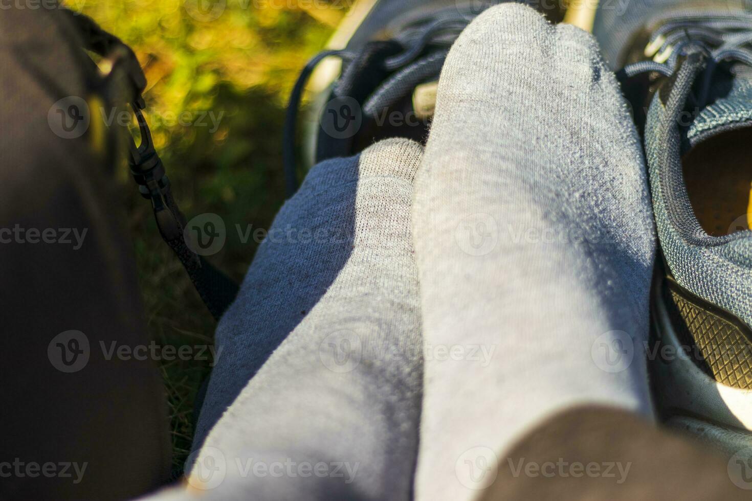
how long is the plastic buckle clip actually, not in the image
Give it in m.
~0.060 m
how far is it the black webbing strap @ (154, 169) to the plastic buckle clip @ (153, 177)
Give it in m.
~0.003 m
